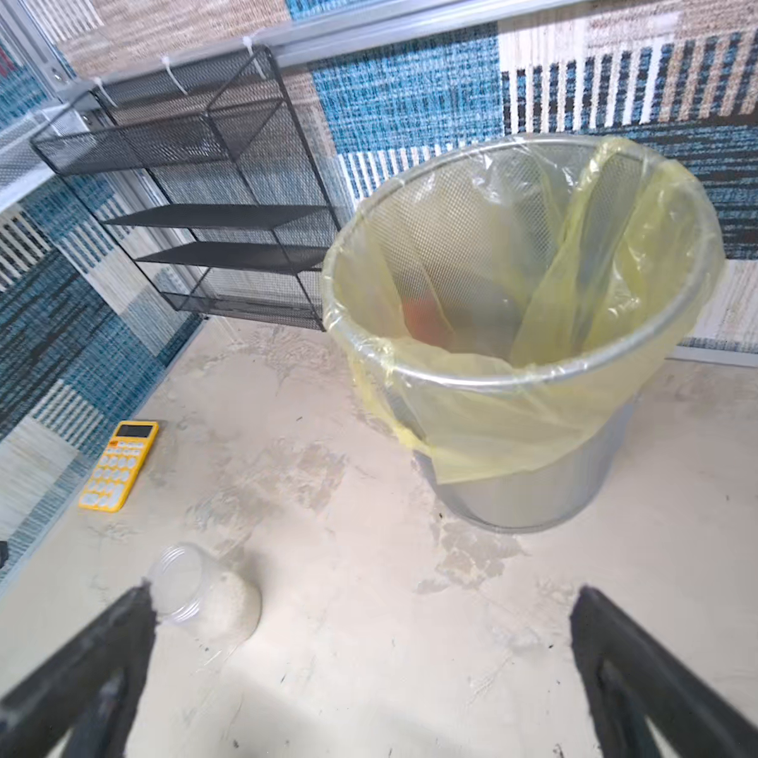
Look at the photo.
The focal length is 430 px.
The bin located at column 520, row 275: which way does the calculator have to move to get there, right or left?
Right.

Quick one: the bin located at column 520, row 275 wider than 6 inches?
Yep.

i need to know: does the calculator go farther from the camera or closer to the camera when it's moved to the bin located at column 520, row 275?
Closer.

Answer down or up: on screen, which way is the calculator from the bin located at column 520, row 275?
Down.

